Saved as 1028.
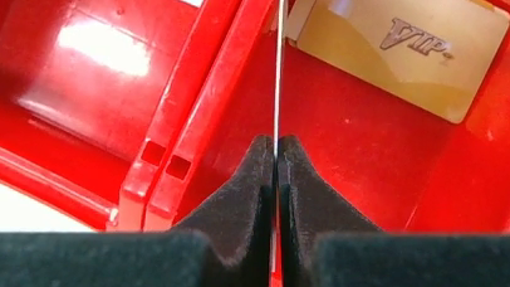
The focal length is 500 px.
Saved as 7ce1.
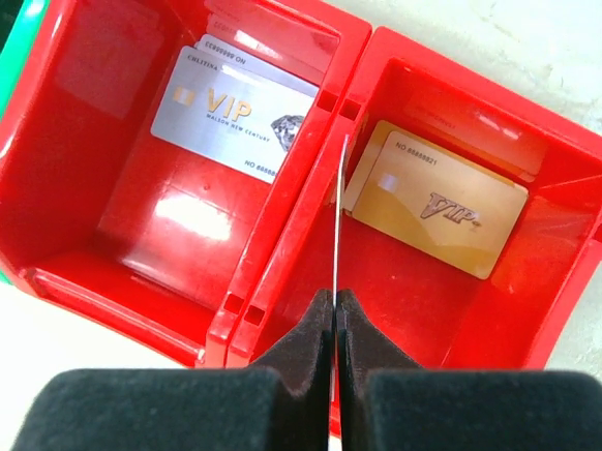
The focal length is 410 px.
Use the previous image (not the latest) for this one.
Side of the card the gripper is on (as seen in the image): left
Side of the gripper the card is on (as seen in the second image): right
